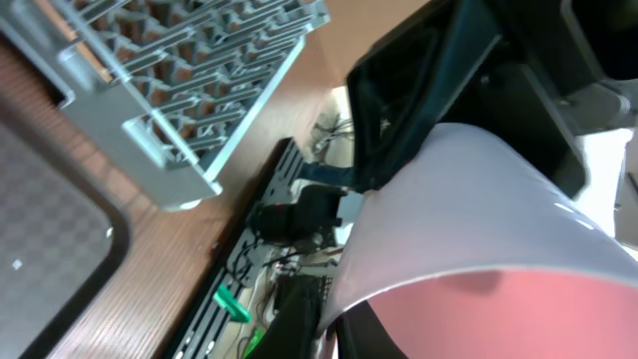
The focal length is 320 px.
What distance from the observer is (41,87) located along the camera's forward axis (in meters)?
0.296

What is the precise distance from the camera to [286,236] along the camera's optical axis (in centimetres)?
47.9

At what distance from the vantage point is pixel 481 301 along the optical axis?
0.108 metres

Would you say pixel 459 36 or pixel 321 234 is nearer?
pixel 459 36

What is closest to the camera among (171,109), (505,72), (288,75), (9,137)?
(505,72)

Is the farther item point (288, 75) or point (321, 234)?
point (288, 75)

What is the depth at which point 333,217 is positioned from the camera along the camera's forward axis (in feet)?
1.440

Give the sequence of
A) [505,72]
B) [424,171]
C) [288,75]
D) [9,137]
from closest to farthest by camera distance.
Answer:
[424,171] < [505,72] < [9,137] < [288,75]

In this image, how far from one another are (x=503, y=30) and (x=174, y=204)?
1.203ft

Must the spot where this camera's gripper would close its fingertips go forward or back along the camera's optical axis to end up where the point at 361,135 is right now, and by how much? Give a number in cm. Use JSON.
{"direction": "forward", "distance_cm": 3.3}

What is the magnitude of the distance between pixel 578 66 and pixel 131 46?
0.409 m

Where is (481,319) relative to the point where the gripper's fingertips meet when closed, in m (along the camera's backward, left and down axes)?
(-0.011, -0.054, 0.012)

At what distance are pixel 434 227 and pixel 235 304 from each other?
0.440m

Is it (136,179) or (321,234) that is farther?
(321,234)

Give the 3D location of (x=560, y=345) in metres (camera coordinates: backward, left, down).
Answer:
(-0.094, -0.071, 0.049)

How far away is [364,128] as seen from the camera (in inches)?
5.09

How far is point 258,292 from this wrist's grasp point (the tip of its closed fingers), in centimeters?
46.3

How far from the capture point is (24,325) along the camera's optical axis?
26.9 centimetres

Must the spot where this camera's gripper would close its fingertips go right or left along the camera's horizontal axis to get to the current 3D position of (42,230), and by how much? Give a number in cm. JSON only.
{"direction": "left", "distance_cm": 24.8}

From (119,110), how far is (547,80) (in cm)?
31.8

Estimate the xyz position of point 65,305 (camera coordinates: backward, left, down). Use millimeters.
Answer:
(-295, 236, 116)

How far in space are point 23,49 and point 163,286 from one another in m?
0.274

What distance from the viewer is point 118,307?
0.341 meters

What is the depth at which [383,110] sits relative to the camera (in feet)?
0.469

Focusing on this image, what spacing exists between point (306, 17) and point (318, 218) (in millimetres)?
431

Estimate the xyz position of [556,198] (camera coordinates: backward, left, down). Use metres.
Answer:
(-0.073, -0.053, 0.004)

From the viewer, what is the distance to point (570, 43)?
11.3 cm
